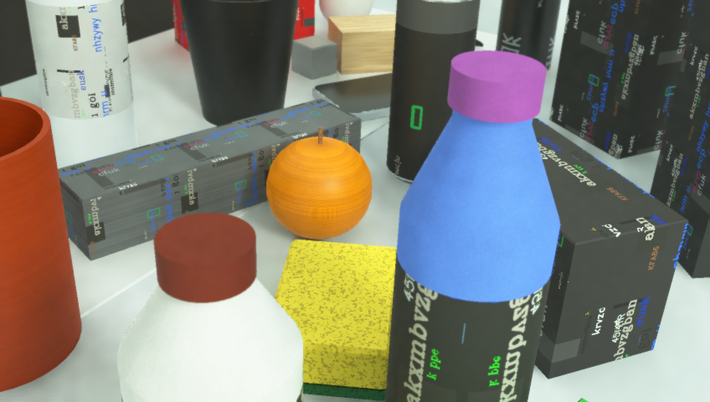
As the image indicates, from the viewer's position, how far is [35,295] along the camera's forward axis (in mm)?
364

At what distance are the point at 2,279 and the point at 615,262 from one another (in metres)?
0.270

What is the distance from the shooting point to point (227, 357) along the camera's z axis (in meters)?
0.241

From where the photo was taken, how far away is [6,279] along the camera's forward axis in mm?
349

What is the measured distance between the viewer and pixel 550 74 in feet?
2.528

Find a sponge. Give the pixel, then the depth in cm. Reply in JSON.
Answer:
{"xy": [341, 315], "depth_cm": 38.7}

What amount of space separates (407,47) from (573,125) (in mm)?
193

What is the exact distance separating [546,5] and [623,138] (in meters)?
0.177

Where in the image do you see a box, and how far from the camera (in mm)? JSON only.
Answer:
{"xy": [187, 175], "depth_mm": 485}

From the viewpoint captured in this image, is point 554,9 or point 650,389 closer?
point 650,389

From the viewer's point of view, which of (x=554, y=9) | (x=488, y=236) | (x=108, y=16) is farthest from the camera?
(x=554, y=9)

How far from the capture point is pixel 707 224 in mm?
460

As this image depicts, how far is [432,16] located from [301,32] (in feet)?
1.044

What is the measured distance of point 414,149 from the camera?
550mm

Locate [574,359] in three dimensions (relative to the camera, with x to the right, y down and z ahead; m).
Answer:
(0.106, 0.077, 0.397)

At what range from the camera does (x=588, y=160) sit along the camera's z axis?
0.432m

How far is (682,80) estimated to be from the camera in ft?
1.576

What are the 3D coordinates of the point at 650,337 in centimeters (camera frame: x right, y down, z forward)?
(14.8, 6.9, 41.3)

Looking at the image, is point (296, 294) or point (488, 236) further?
point (296, 294)
